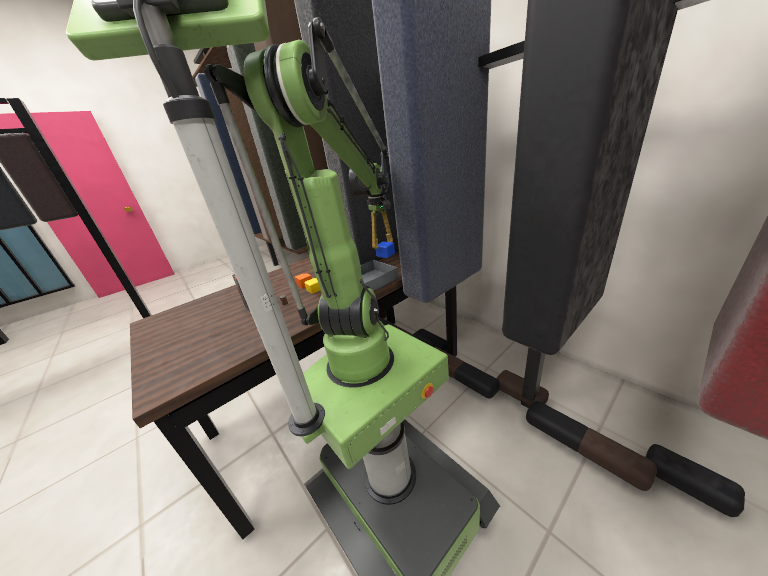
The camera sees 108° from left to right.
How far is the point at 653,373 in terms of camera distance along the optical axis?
145.4cm

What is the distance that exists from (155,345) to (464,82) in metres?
1.498

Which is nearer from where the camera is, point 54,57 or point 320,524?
point 320,524

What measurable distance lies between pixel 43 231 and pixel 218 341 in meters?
4.331

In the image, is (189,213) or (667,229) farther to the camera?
(189,213)

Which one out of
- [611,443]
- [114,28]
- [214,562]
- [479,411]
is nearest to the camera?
[114,28]

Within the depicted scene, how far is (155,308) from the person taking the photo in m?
3.253

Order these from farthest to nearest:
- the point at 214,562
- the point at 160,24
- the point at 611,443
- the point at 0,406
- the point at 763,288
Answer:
the point at 0,406, the point at 611,443, the point at 214,562, the point at 763,288, the point at 160,24

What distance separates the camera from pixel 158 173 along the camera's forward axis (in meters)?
3.923

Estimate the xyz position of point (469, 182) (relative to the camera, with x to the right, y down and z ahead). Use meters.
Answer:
(0.357, -0.441, 1.164)

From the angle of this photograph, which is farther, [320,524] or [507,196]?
[507,196]

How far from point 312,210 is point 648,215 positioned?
58.42 inches

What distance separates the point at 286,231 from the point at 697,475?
8.102 ft

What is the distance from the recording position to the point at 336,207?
1.915 ft

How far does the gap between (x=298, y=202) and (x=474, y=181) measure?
0.883 m

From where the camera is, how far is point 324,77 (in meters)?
0.492

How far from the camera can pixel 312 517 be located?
1.170 metres

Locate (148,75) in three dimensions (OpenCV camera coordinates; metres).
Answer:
(-3.053, -2.755, 3.608)

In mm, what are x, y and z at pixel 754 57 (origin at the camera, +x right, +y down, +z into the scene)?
(1196, -744, 898)

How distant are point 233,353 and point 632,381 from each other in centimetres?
200.6

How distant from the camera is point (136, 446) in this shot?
1.595 metres

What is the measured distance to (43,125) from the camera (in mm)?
3116

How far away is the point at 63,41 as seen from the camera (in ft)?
10.214
